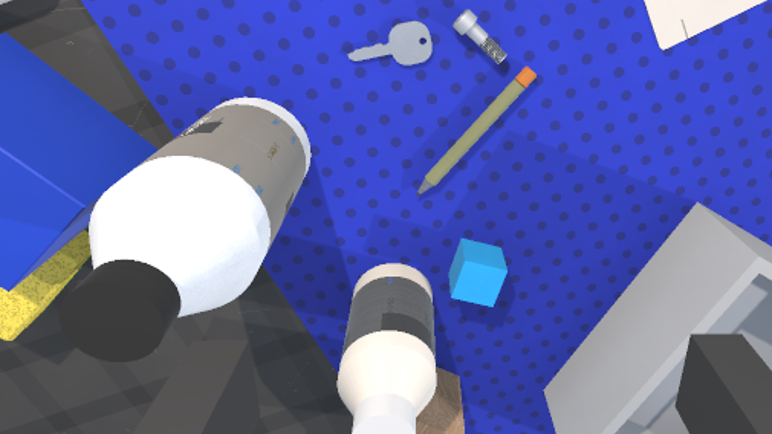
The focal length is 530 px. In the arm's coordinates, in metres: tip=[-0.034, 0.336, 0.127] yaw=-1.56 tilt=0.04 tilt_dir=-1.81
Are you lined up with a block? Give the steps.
Block: pixel (477, 272)
Where the gripper would land: (436, 105)
Error right in the image: about 0.024 m
Error up in the image: about -0.096 m
Image right, in the arm's axes = (cos(yaw), sin(yaw)) = (cos(-1.56), sin(-1.56)) = (0.011, -1.000)
Image up, in the arm's axes = (-sin(yaw), cos(yaw)) = (1.000, 0.011)
Move = error right * image right + error up * image up = 0.024 * (0.011, -1.000) + (-0.096) * (1.000, 0.011) = (-0.096, -0.025) m
Goal = tip + move = (-0.034, 0.336) + (-0.096, -0.025) = (-0.130, 0.311) m
Distance to move = sqrt((-0.096)^2 + (-0.025)^2) = 0.099 m
Lined up (within 0.02 m)? 0.099 >= 0.02, so no
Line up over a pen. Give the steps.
Pen: pixel (477, 129)
Where the gripper would land: (436, 105)
Error right in the image: about 0.024 m
Error up in the image: about -0.012 m
Image right, in the arm's axes = (cos(yaw), sin(yaw)) = (cos(-1.56), sin(-1.56)) = (0.011, -1.000)
Image up, in the arm's axes = (-sin(yaw), cos(yaw)) = (1.000, 0.011)
Move = error right * image right + error up * image up = 0.024 * (0.011, -1.000) + (-0.012) * (1.000, 0.011) = (-0.012, -0.024) m
Goal = tip + move = (-0.034, 0.336) + (-0.012, -0.024) = (-0.046, 0.312) m
Distance to move = sqrt((-0.012)^2 + (-0.024)^2) = 0.027 m
Lined up already (within 0.02 m)? 0.027 >= 0.02, so no
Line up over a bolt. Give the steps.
Bolt: pixel (479, 35)
Where the gripper would land: (436, 105)
Error right in the image: about 0.022 m
Error up in the image: about 0.041 m
Image right, in the arm's axes = (cos(yaw), sin(yaw)) = (cos(-1.56), sin(-1.56)) = (0.011, -1.000)
Image up, in the arm's axes = (-sin(yaw), cos(yaw)) = (1.000, 0.011)
Move = error right * image right + error up * image up = 0.022 * (0.011, -1.000) + 0.041 * (1.000, 0.011) = (0.041, -0.022) m
Goal = tip + move = (-0.034, 0.336) + (0.041, -0.022) = (0.007, 0.314) m
Distance to move = sqrt(0.041^2 + (-0.022)^2) = 0.047 m
Lined up already (within 0.02 m)? 0.047 >= 0.02, so no
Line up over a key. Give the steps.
Key: pixel (401, 45)
Where the gripper would land: (436, 105)
Error right in the image: about -0.020 m
Error up in the image: about 0.034 m
Image right, in the arm's axes = (cos(yaw), sin(yaw)) = (cos(-1.56), sin(-1.56)) = (0.011, -1.000)
Image up, in the arm's axes = (-sin(yaw), cos(yaw)) = (1.000, 0.011)
Move = error right * image right + error up * image up = -0.020 * (0.011, -1.000) + 0.034 * (1.000, 0.011) = (0.034, 0.020) m
Goal = tip + move = (-0.034, 0.336) + (0.034, 0.020) = (0.000, 0.356) m
Distance to move = sqrt(0.034^2 + 0.020^2) = 0.039 m
Lined up already (within 0.02 m)? 0.039 >= 0.02, so no
